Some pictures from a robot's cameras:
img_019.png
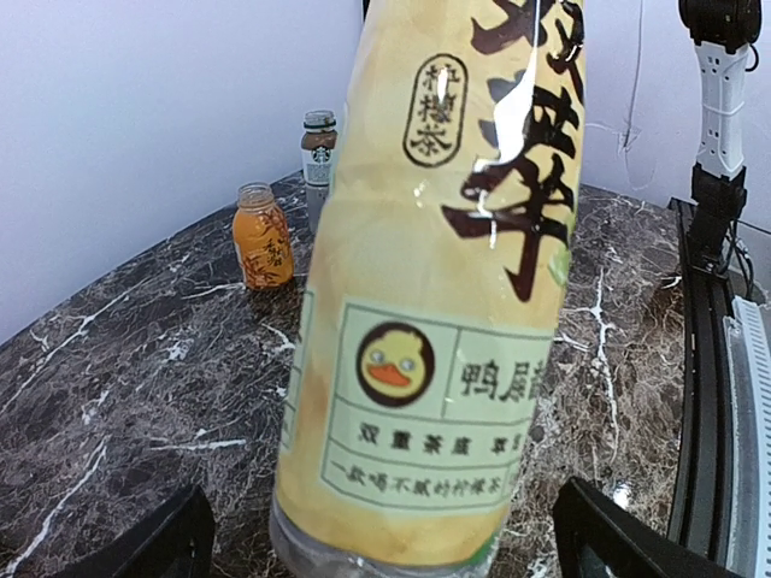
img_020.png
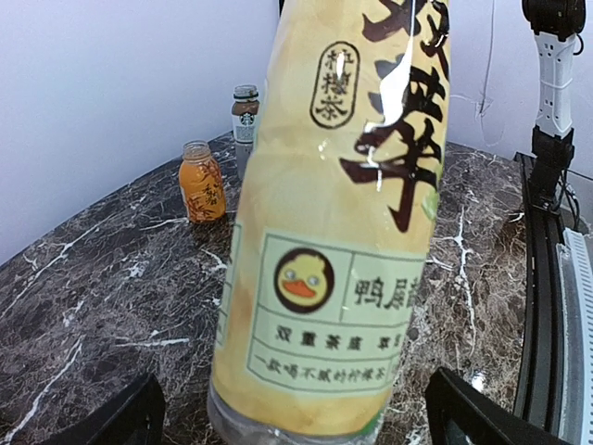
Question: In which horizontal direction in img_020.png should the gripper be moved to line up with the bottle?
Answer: left

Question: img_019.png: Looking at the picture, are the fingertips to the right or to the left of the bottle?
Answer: right

